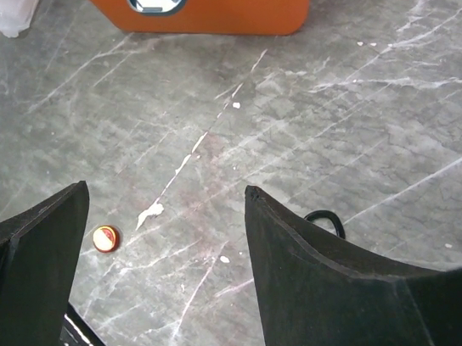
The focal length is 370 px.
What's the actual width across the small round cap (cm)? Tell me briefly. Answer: About 2.8 cm, judging by the image.
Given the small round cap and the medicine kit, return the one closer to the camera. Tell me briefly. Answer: The medicine kit is nearer.
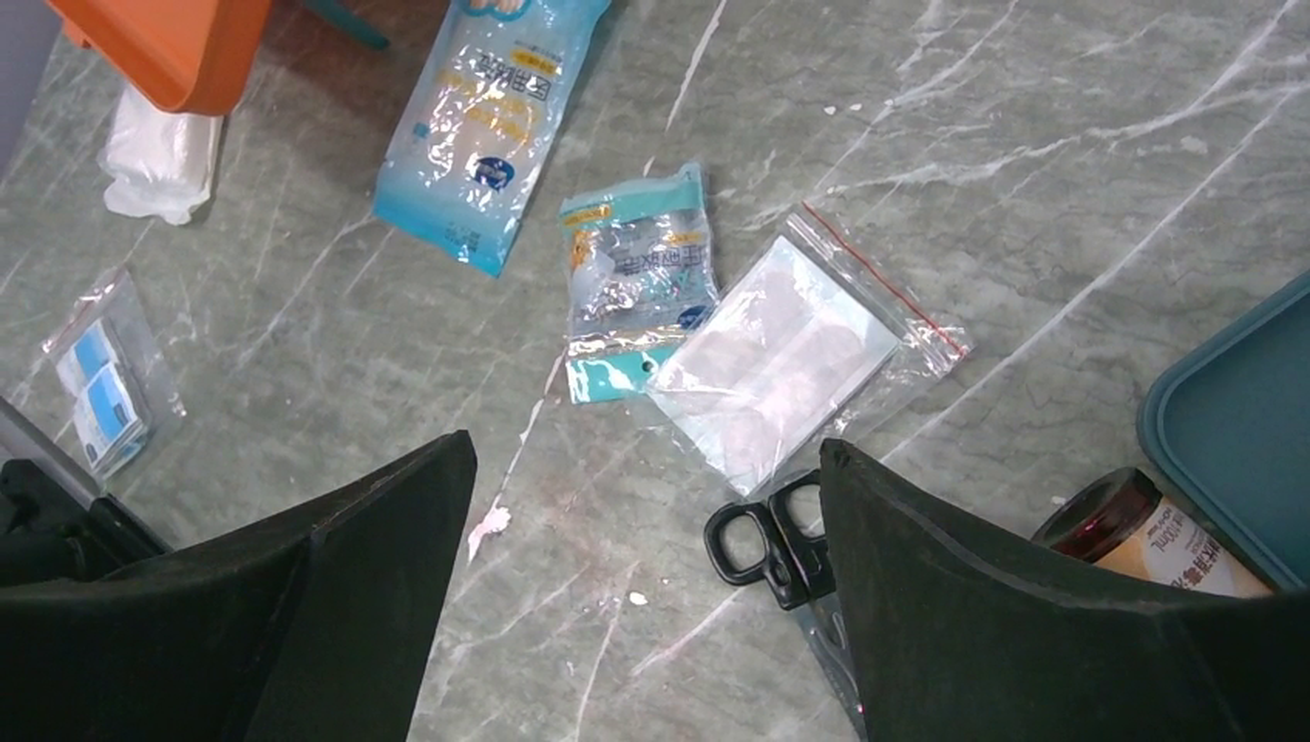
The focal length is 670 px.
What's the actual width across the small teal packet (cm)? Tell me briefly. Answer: About 6.7 cm, judging by the image.
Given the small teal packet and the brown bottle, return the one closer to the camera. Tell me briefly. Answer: The brown bottle is nearer.
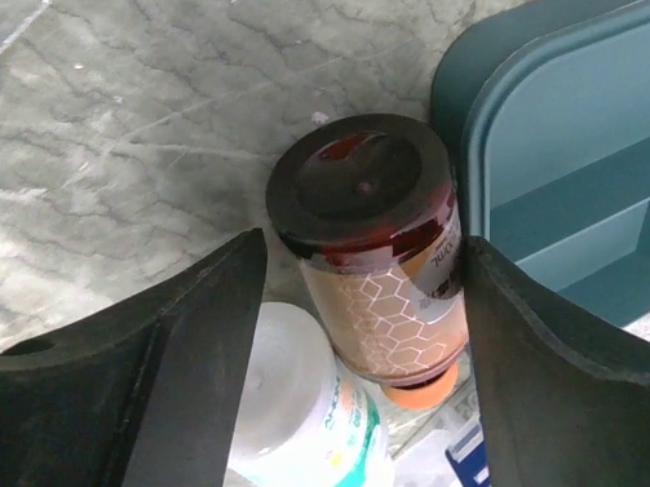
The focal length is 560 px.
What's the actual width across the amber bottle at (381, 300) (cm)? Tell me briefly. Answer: About 3.8 cm, judging by the image.
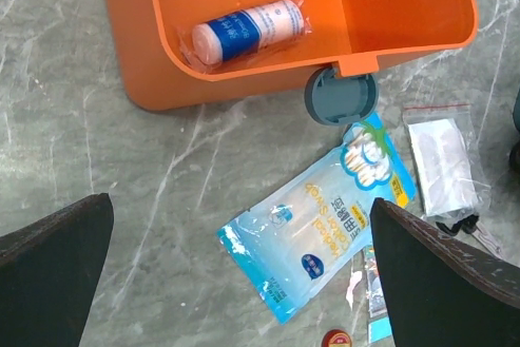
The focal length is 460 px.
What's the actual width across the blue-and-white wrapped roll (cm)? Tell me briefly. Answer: About 3.1 cm, judging by the image.
